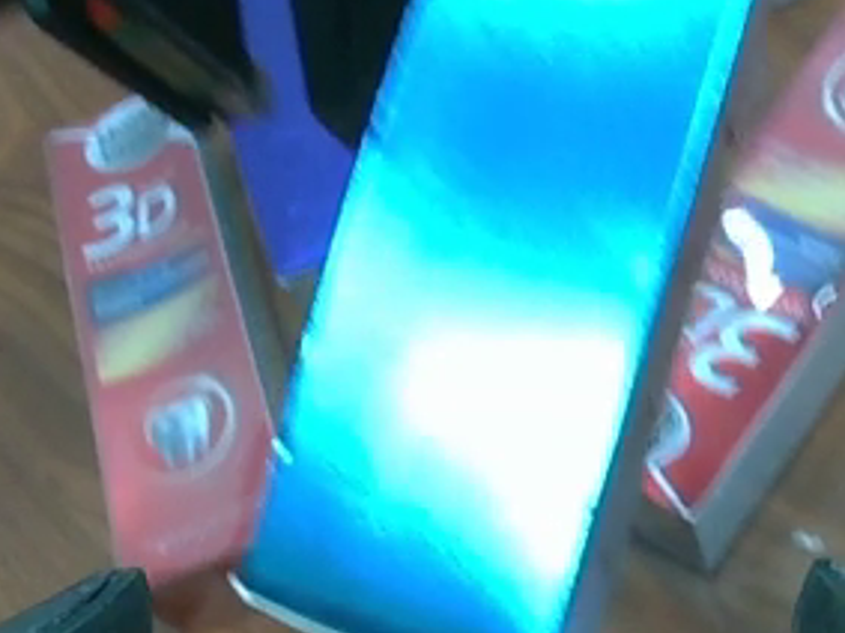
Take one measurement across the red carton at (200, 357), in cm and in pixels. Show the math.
Actual size: about 6.3 cm
Edge pixels: (83, 377), (277, 344)
Size in pixels = sqrt((277 - 83)^2 + (377 - 344)^2) = 197 px
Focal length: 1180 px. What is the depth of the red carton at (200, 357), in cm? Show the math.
Distance = focal length * actual size / size in pixels = 1180 * 6.3 / 197 = 37.7 cm
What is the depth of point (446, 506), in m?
0.13
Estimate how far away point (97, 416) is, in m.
0.37
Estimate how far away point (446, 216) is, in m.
0.14
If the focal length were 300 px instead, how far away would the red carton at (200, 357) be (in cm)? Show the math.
Distance = focal length * actual size / size in pixels = 300 * 6.3 / 197 = 9.6 cm
